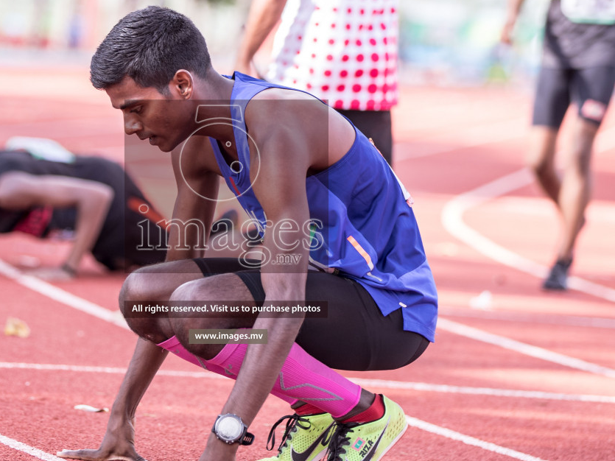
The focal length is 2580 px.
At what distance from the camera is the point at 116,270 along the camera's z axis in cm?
1443

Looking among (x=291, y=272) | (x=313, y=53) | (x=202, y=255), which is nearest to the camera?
(x=291, y=272)

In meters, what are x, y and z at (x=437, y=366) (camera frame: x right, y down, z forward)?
(0.55, 0.57, 10.84)

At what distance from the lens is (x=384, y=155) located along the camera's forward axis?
9661 mm

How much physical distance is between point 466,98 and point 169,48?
7169 cm

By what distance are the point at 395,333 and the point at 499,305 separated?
697cm

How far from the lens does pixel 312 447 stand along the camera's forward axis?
7327 millimetres

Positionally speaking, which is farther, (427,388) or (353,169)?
(427,388)

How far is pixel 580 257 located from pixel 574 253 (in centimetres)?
4

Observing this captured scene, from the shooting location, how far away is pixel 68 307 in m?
12.3

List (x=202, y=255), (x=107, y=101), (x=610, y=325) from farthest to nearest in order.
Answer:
(x=107, y=101)
(x=610, y=325)
(x=202, y=255)

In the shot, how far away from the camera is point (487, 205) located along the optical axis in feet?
79.9

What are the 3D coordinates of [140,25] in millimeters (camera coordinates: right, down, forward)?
(-408, -501, 6285)

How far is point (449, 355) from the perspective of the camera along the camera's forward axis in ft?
37.2

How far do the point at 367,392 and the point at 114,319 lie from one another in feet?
16.2

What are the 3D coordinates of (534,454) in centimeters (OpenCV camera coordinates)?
(73, 72, 831)

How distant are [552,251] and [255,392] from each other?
494 inches

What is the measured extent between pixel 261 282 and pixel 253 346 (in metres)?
0.26

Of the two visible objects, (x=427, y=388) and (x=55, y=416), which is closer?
(x=55, y=416)

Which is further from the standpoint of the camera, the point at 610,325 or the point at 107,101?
the point at 107,101

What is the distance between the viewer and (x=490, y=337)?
12160mm

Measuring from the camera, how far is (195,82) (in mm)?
6341

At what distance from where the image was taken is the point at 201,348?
6.61 meters
